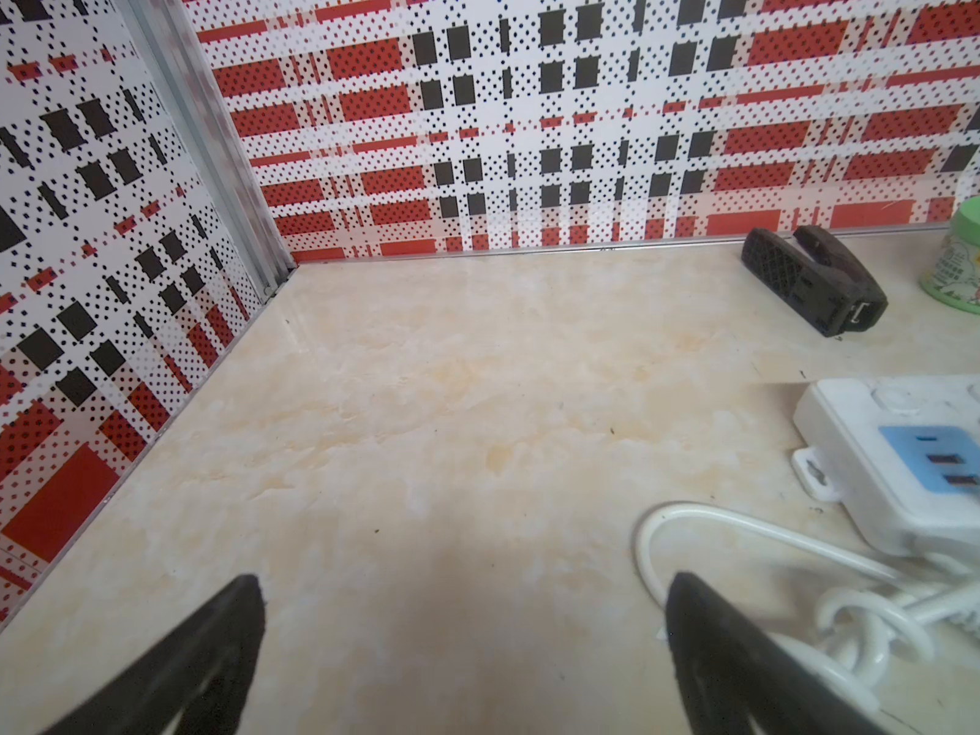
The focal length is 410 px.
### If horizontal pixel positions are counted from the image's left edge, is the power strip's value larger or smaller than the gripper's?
larger

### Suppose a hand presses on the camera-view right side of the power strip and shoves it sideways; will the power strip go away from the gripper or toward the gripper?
toward the gripper

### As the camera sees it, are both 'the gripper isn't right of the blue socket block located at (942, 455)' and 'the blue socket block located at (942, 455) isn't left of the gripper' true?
yes

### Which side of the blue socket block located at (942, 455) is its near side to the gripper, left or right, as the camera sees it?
left

